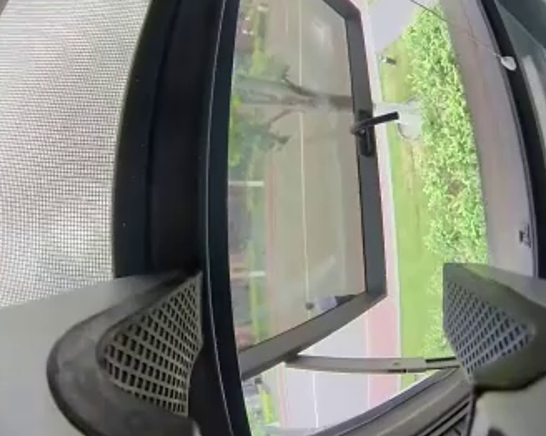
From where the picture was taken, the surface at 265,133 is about 396 millimeters away.
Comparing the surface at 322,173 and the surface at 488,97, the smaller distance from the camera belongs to the surface at 488,97.
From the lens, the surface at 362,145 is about 548 millimeters away.
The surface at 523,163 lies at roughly 241 millimeters from the camera.
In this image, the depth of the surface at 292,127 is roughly 435 millimeters.
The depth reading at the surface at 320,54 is 487 millimeters.
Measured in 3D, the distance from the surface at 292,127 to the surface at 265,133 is 67 millimeters.
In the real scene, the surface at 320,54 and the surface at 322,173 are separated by 287 millimeters, point to point.
